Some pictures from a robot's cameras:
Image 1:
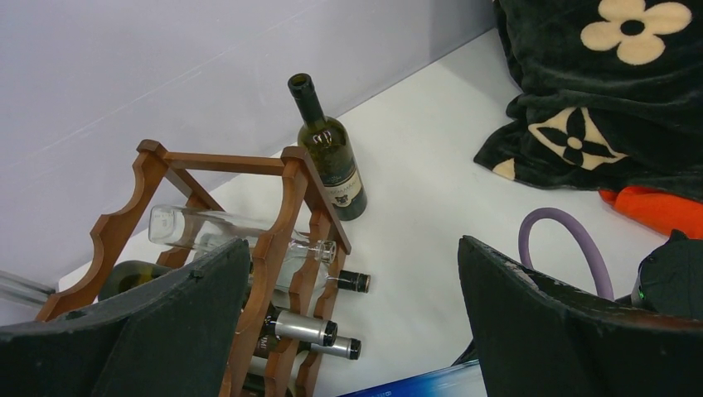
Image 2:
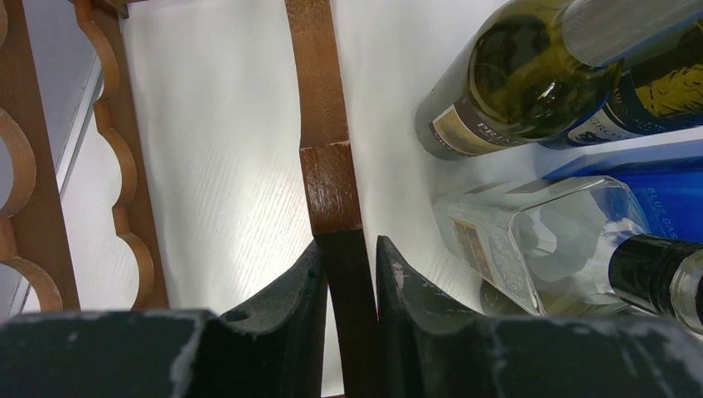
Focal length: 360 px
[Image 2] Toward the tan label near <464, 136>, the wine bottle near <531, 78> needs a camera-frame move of 1 centimeter left, 1 centimeter down and 7 centimeters forward.
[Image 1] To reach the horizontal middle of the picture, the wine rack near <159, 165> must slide right.
